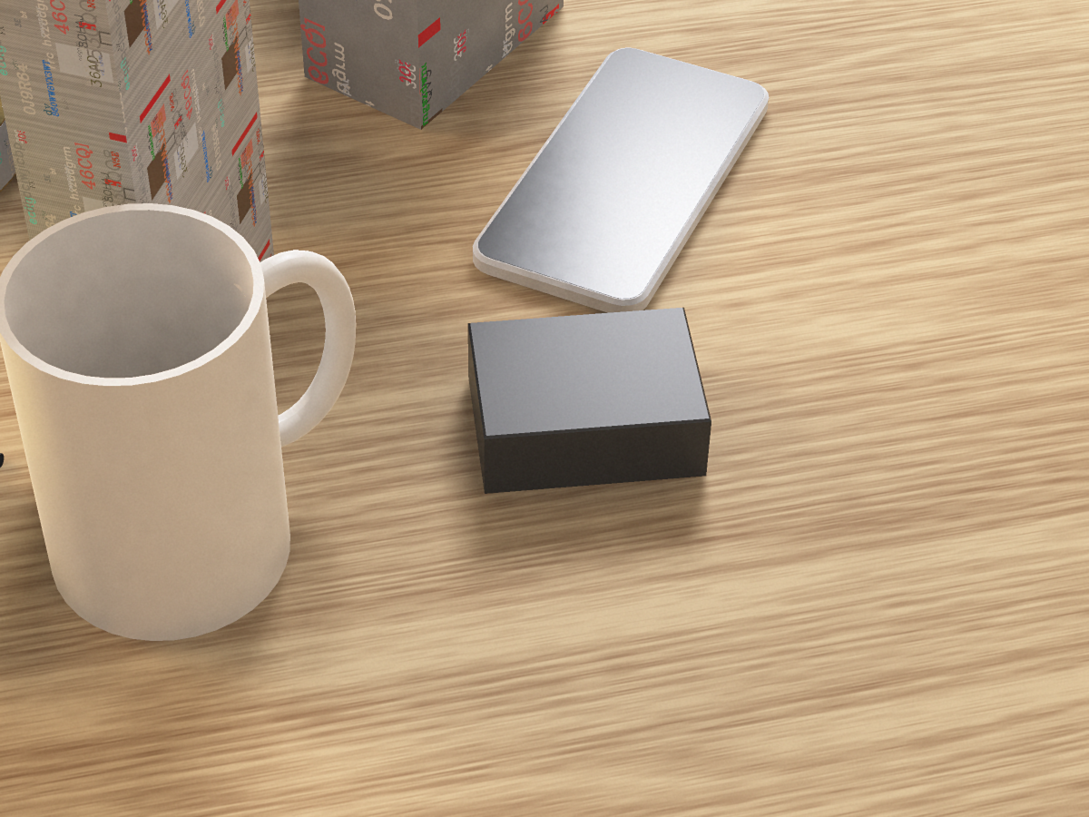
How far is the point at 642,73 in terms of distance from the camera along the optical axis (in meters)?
0.891

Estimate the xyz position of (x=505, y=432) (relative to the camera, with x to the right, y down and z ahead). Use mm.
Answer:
(-13, 8, 724)

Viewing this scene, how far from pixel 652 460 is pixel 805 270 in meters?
0.123

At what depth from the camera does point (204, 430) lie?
25.19 inches

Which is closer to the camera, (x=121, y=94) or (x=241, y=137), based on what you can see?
(x=121, y=94)

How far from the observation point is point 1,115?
828mm

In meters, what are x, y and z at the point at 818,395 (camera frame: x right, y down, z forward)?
(0.096, -0.005, 0.778)

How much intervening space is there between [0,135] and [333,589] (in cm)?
23.9

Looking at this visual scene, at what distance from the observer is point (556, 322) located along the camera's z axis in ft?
2.496

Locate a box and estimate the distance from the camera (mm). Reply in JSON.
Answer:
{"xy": [587, 400], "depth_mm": 735}

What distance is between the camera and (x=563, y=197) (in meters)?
0.837

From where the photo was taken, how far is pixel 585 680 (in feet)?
2.263

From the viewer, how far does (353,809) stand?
2.151ft

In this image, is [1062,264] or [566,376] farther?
[1062,264]

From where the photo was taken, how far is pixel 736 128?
868 millimetres

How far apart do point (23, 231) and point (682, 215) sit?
9.73 inches

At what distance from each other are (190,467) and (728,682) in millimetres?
179

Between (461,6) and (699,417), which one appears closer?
(699,417)
